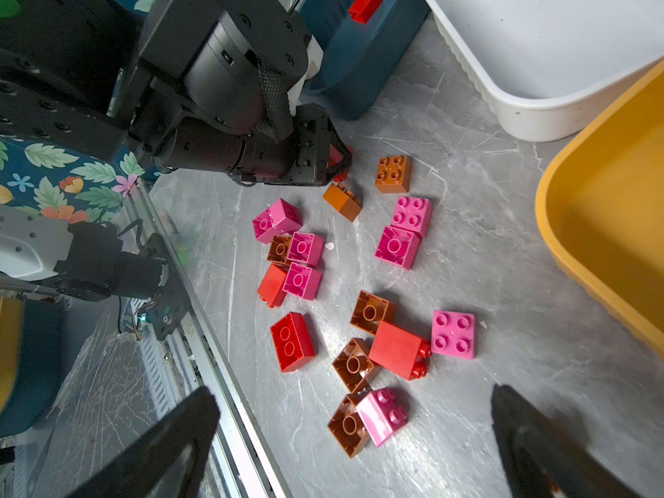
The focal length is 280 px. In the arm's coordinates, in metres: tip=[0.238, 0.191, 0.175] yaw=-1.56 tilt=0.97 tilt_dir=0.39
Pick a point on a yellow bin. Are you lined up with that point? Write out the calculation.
Yellow bin: at (633, 201)
Where the gripper would land, going straight down: (446, 386)
Gap right in the picture: about 0.147 m
Gap up in the picture: about 0.116 m
Picture right, in the arm's axes = (cos(yaw), sin(yaw)) = (cos(-1.56), sin(-1.56)) = (0.011, -1.000)
Picture up, in the arm's axes = (-sin(yaw), cos(yaw)) = (1.000, 0.011)
Move = gap right * picture right + gap up * picture up = 0.147 * (0.011, -1.000) + 0.116 * (1.000, 0.011) = (0.118, -0.146) m
New position = tip + move = (0.238, 0.191) + (0.118, -0.146) = (0.356, 0.045) m
Distance to move = sqrt(0.118^2 + (-0.146)^2) = 0.188 m
Lined up (within 0.02 m)? 0.188 >= 0.02, so no
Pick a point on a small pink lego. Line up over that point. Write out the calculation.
Small pink lego: at (384, 417)
Where the gripper would land, going straight down: (446, 386)
Gap right in the picture: about -0.044 m
Gap up in the picture: about -0.021 m
Picture right, in the arm's axes = (cos(yaw), sin(yaw)) = (cos(-1.56), sin(-1.56)) = (0.011, -1.000)
Picture up, in the arm's axes = (-sin(yaw), cos(yaw)) = (1.000, 0.011)
Move = gap right * picture right + gap up * picture up = -0.044 * (0.011, -1.000) + (-0.021) * (1.000, 0.011) = (-0.021, 0.044) m
New position = tip + move = (0.238, 0.191) + (-0.021, 0.044) = (0.217, 0.235) m
Distance to move = sqrt((-0.021)^2 + 0.044^2) = 0.049 m
Already lined up (within 0.02 m)? 0.049 >= 0.02, so no
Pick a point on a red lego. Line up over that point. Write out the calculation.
Red lego: at (398, 348)
Where the gripper would land, going straight down: (446, 386)
Gap right in the picture: about -0.029 m
Gap up in the picture: about 0.026 m
Picture right, in the arm's axes = (cos(yaw), sin(yaw)) = (cos(-1.56), sin(-1.56)) = (0.011, -1.000)
Picture up, in the arm's axes = (-sin(yaw), cos(yaw)) = (1.000, 0.011)
Move = gap right * picture right + gap up * picture up = -0.029 * (0.011, -1.000) + 0.026 * (1.000, 0.011) = (0.026, 0.029) m
New position = tip + move = (0.238, 0.191) + (0.026, 0.029) = (0.264, 0.220) m
Distance to move = sqrt(0.026^2 + 0.029^2) = 0.039 m
Already lined up (within 0.02 m)? 0.039 >= 0.02, so no
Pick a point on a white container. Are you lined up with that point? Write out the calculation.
White container: at (550, 57)
Where the gripper would land, going straight down: (446, 386)
Gap right in the picture: about 0.133 m
Gap up in the picture: about 0.265 m
Picture right, in the arm's axes = (cos(yaw), sin(yaw)) = (cos(-1.56), sin(-1.56)) = (0.011, -1.000)
Picture up, in the arm's axes = (-sin(yaw), cos(yaw)) = (1.000, 0.011)
Move = gap right * picture right + gap up * picture up = 0.133 * (0.011, -1.000) + 0.265 * (1.000, 0.011) = (0.266, -0.130) m
New position = tip + move = (0.238, 0.191) + (0.266, -0.130) = (0.504, 0.061) m
Distance to move = sqrt(0.266^2 + (-0.130)^2) = 0.296 m
Lined up (within 0.02 m)? 0.296 >= 0.02, so no
